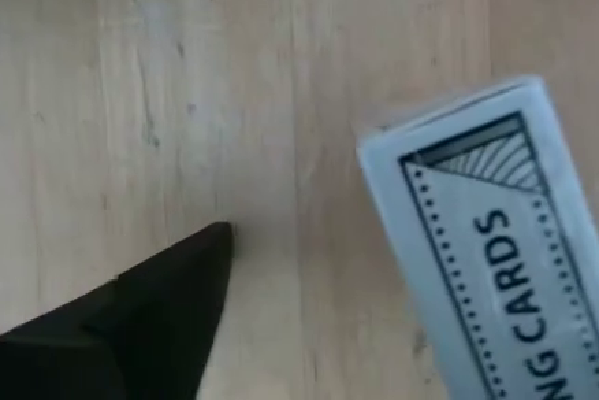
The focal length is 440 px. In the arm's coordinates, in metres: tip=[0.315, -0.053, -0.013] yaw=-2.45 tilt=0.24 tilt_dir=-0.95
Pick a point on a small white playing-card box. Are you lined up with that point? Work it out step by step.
Small white playing-card box: at (502, 248)
Spot straight below the gripper: (367, 235)
Error right in the picture ≈ 0.011 m
Error up in the picture ≈ 0.013 m (as if seen from straight overhead; perspective puts the point's pixel below the landing spot)
Picture right, in the arm's axes = (cos(yaw), sin(yaw)) = (cos(-2.45), sin(-2.45)) = (-0.770, -0.638)
Picture up, in the arm's axes = (-sin(yaw), cos(yaw)) = (0.638, -0.770)
Move = error right * picture right + error up * picture up = 0.011 * (-0.770, -0.638) + 0.013 * (0.638, -0.770) = (0.000, -0.017) m
Target = tip + move = (0.315, -0.053) + (0.000, -0.017) = (0.315, -0.070) m
Length of the move = sqrt(0.000^2 + (-0.017)^2) = 0.017 m
Lined up (within 0.02 m)? 0.017 < 0.02, so yes
